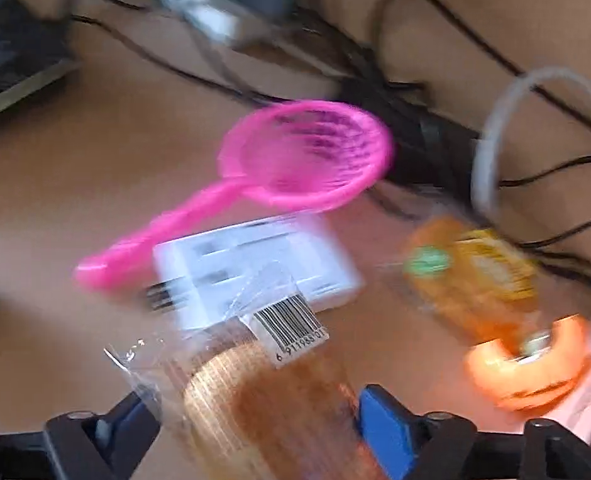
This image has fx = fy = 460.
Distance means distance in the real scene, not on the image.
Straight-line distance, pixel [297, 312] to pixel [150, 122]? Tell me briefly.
Best guess: 19.4 centimeters.
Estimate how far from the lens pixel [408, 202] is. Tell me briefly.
It's 28.0 centimeters away.
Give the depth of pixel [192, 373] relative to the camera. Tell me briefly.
The depth is 11.5 centimeters.
